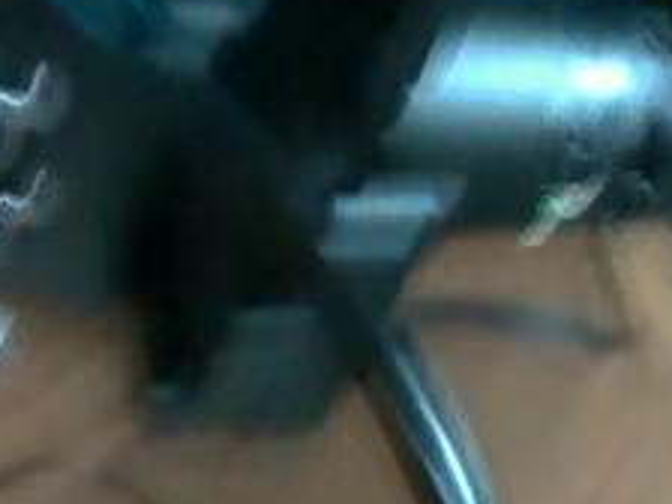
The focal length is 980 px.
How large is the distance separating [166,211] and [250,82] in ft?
0.08

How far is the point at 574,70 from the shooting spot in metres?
0.15

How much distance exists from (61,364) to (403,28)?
1.397ft

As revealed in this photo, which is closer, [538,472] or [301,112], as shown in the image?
[301,112]

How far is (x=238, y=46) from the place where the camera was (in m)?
0.13

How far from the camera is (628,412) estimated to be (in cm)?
80.9

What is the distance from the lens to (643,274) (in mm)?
913

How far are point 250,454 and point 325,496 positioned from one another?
50mm

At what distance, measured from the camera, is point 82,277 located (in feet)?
0.48

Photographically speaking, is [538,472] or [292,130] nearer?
[292,130]

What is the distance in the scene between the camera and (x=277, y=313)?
134 mm

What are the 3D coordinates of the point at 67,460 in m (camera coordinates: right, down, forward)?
(-0.123, 0.099, 0.492)

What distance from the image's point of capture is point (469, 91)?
0.15m

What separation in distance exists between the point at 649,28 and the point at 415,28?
0.158 feet

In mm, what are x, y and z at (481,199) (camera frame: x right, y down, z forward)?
(24, -8, 157)

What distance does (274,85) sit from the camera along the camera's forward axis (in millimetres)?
127

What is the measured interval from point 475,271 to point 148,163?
2.220 ft

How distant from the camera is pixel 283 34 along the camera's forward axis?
0.424 ft

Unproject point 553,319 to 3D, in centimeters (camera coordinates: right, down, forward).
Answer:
(18.8, 5.8, 82.5)

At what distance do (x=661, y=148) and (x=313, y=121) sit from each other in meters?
0.07
